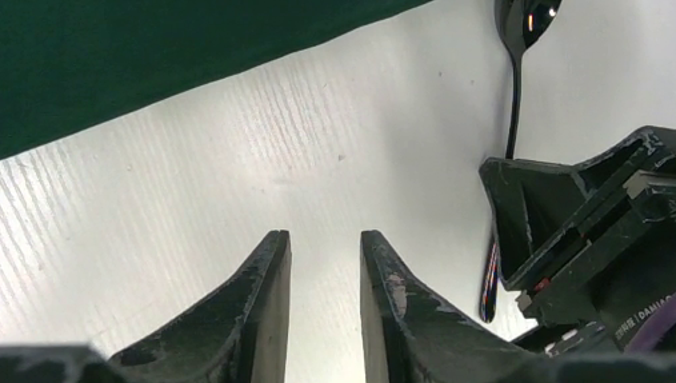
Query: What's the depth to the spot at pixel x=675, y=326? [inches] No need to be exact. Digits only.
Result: 8
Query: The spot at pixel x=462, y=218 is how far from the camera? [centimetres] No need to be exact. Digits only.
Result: 33
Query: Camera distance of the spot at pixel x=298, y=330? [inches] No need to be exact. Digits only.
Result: 12
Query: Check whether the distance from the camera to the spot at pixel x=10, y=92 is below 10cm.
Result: Nope
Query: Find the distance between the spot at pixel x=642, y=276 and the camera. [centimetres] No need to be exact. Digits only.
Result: 22
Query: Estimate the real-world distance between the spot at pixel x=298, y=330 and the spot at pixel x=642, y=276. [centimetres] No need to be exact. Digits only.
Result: 17
